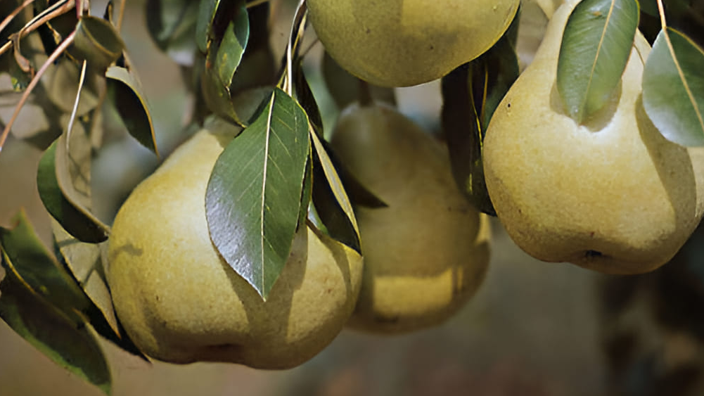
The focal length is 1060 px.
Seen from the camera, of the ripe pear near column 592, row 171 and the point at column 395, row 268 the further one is the point at column 395, row 268.
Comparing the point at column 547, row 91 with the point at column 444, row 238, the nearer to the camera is the point at column 547, row 91.
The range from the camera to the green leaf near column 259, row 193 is 33.5 cm.
